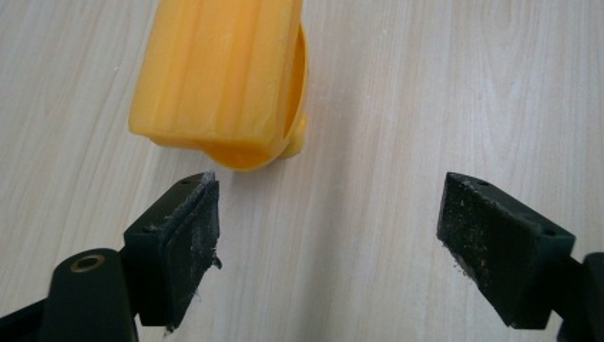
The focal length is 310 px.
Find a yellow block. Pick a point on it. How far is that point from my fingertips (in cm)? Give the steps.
Where the fingertips would meet: pixel (328, 191), depth ≈ 11.4 cm
Yellow block: pixel (218, 101), depth ≈ 13.8 cm
Ahead = object depth - fingertip depth = 13.8 - 11.4 = 2.4 cm
Right of the fingertips ≈ -4.7 cm
Down from the fingertips ≈ -3.8 cm
Straight-line distance = √(ahead² + right² + down²) = √(2.4² + (-4.7)² + (-3.8)²) = 6.5 cm
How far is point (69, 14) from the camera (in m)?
0.28
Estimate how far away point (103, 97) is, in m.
0.25
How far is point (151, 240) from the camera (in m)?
0.06
